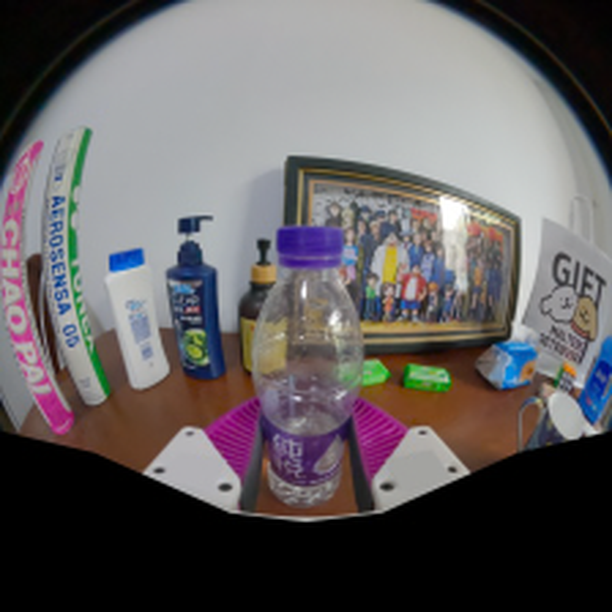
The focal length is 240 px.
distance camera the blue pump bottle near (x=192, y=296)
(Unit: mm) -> 282 mm from the camera.
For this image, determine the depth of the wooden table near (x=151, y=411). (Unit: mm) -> Estimated at 249 mm.
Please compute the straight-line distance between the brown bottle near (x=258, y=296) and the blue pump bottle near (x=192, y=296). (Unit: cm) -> About 8.8 cm apart.
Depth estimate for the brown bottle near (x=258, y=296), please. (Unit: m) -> Roughly 0.313 m.
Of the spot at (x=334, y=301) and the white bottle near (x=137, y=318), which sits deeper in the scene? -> The white bottle near (x=137, y=318) is the more distant one.
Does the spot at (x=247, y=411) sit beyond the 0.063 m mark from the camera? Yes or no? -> yes
